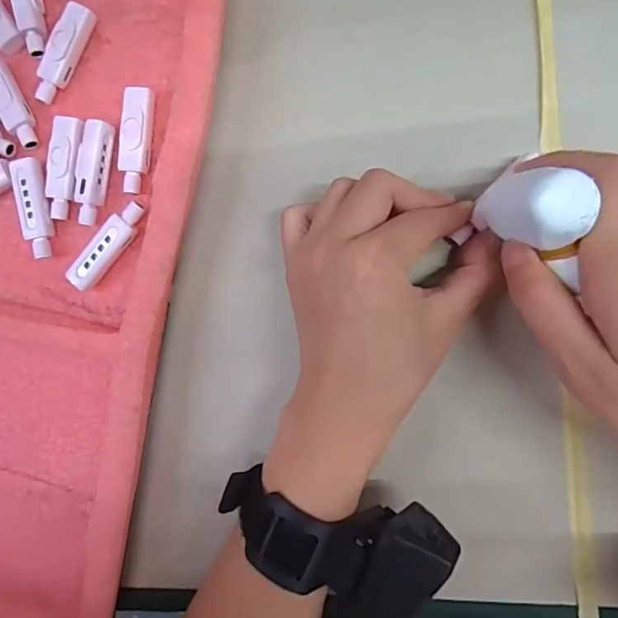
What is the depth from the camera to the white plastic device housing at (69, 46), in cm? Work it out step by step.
Edges: (83, 5), (39, 100)
True span parallel to the image plane ≈ 6.0 cm
Span in the image = √((83 - 39)² + (100 - 5)²) = 105 px
Focal length ≈ 490 px
Distance from the camera = focal length · true span / span in the image = 490 · 6.0 / 105 = 28.0 cm
